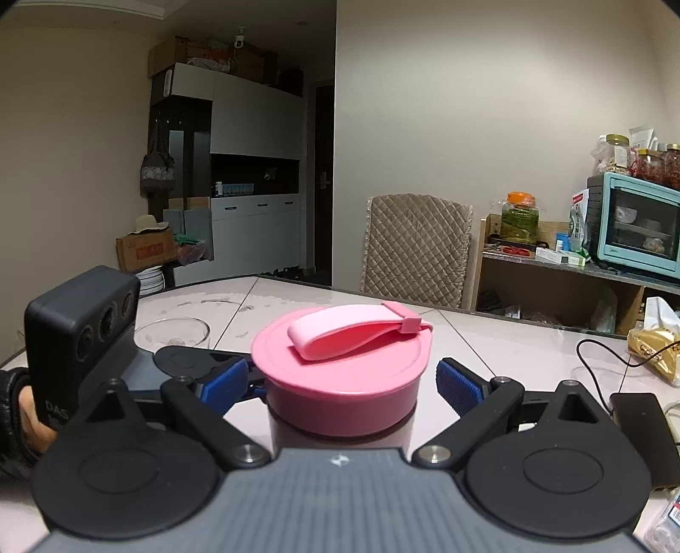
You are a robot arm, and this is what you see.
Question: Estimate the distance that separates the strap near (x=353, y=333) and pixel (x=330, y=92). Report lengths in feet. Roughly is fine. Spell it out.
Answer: eleven feet

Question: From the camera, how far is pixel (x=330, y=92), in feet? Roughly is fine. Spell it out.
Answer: nine feet

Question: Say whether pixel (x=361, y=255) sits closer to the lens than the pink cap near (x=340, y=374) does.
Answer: no

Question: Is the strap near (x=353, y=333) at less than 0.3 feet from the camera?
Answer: no

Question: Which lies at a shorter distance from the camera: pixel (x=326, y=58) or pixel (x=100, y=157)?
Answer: pixel (x=100, y=157)

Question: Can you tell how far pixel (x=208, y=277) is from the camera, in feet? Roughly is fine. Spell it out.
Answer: eight feet

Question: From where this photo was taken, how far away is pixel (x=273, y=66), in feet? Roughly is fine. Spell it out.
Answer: eight feet

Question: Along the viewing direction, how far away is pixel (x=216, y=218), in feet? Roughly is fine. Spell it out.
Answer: eight feet

